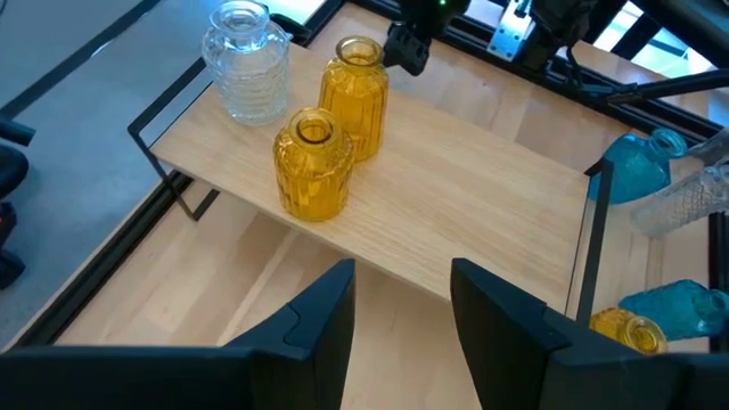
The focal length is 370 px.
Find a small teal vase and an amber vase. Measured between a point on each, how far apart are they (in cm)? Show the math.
Small teal vase: at (639, 155), depth ≈ 48.5 cm
Amber vase: at (353, 97), depth ≈ 29.3 cm
Difference in the image plane ≈ 37.3 cm
Depth difference = 48.5 − 29.3 = 19.2 cm
Total distance = √(difference in the image plane² + depth difference²) = √(37.3² + 19.2²) = 42.0 cm
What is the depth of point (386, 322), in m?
0.442
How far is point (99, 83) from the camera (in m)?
1.530
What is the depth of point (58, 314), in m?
0.388
